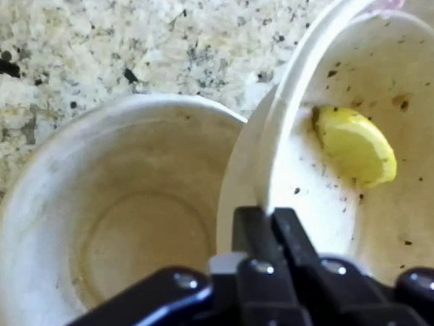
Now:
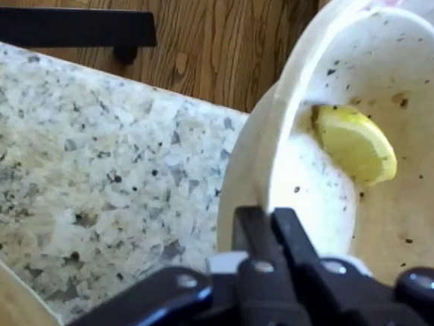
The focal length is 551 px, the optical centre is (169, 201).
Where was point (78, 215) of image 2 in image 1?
[259, 75]
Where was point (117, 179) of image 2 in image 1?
[281, 38]
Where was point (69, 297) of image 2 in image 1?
hidden
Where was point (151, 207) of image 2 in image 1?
hidden
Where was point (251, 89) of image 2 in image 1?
out of view
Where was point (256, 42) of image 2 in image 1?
out of view
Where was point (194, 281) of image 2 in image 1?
on the gripper
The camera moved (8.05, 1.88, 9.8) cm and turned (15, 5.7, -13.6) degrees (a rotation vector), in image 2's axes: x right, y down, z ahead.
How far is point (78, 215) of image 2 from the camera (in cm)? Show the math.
In image 1: (259, 75)
Lens distortion: small
Corrected for the turn = (259, 75) rotated by (-15, -5.7, 13.6) degrees = (212, 238)
Disparity in x = 212 - 78 = 134 px
Pixels from centre = 212 - 169 = 43 px
Depth = (focal length * move right - pixels from centre * move ahead) / disparity = (551 * 8.05 - 43 * 9.8) / 134 = (4435.55 - 421.4) / 134 = 4014.15 / 134 = 30.0 cm
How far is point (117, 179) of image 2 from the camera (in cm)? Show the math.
In image 1: (281, 38)
Lens distortion: small
Corrected for the turn = (281, 38) rotated by (-15, -5.7, 13.6) degrees = (239, 210)
Disparity in x = 239 - 117 = 122 px
Pixels from centre = 239 - 169 = 70 px
Depth = (focal length * move right - pixels from centre * move ahead) / disparity = (551 * 8.05 - 70 * 9.8) / 122 = (4435.55 - 686) / 122 = 3749.55 / 122 = 30.7 cm
